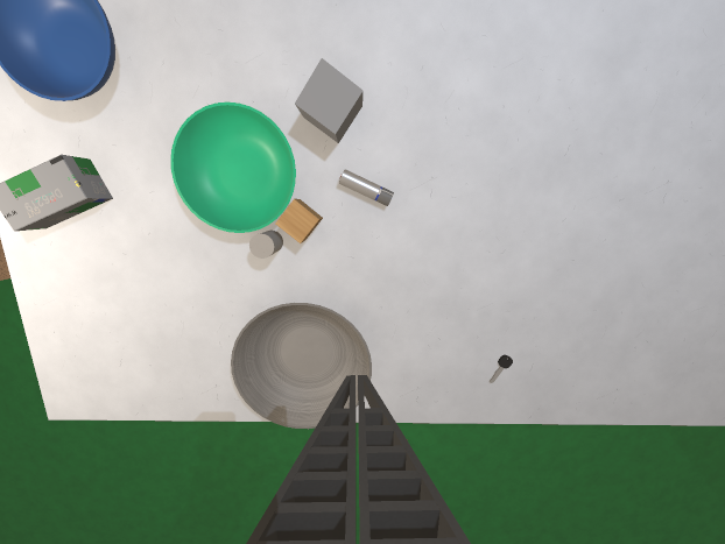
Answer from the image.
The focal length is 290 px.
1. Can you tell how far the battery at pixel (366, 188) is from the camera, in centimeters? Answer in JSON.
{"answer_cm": 34.3}
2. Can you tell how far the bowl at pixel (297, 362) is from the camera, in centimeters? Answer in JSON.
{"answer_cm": 41.0}
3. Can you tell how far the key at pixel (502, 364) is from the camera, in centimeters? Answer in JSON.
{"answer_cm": 41.5}
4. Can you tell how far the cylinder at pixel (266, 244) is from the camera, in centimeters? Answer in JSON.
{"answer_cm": 33.3}
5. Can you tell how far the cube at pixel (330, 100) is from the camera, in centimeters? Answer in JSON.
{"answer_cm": 29.2}
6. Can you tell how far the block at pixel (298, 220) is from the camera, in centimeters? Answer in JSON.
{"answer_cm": 33.3}
